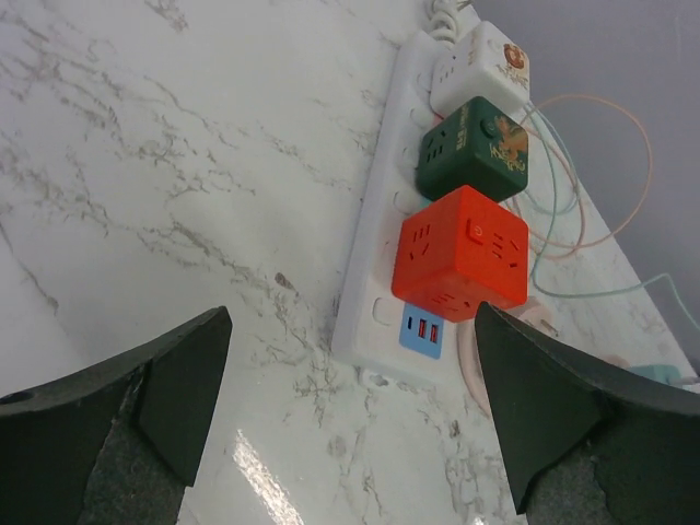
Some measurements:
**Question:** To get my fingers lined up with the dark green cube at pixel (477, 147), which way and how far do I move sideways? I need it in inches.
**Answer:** Right 3.1 inches.

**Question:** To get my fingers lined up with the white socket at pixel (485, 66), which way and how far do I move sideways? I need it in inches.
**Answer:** Right 3.7 inches.

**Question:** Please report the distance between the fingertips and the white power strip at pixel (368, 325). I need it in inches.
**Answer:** About 4.4 inches.

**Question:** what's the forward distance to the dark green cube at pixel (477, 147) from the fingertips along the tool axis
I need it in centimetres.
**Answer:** About 15.0 centimetres.

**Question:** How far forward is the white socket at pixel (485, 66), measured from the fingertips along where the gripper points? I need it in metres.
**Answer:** About 0.226 metres.

